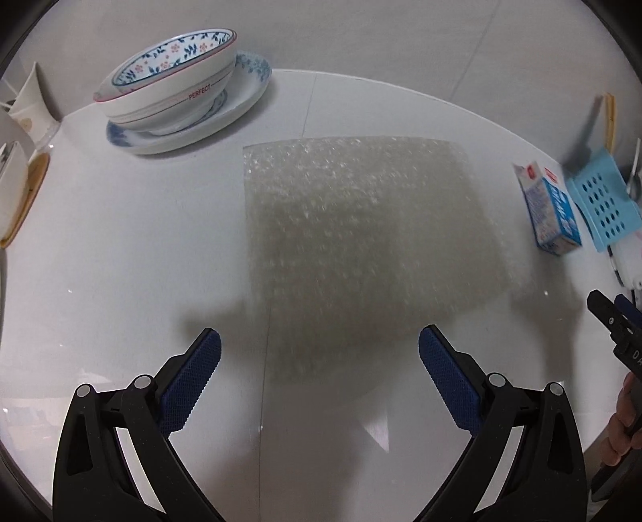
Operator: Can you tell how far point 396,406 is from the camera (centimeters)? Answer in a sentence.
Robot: The camera sees point 396,406 at a depth of 14.5 centimetres.
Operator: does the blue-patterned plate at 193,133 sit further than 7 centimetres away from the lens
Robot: Yes.
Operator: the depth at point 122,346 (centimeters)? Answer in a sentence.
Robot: The camera depth at point 122,346 is 13.7 centimetres.
